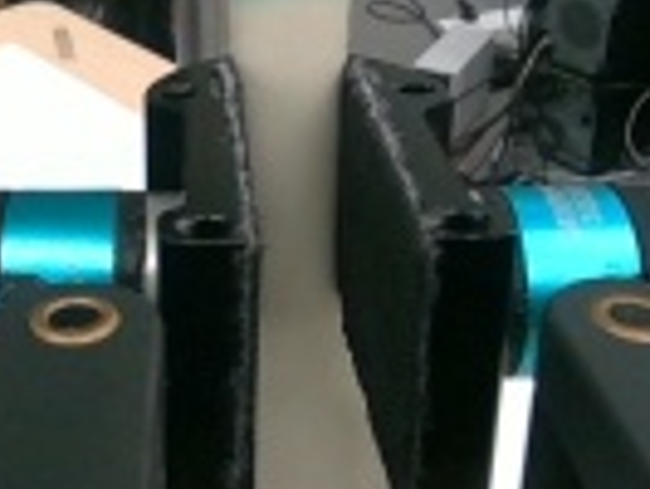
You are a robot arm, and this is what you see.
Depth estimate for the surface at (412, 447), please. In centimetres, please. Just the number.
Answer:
8
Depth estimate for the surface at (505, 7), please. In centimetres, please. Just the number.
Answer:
253
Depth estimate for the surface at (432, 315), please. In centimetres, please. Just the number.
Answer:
8
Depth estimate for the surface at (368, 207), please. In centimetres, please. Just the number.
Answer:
9
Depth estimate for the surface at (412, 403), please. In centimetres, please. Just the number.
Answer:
8
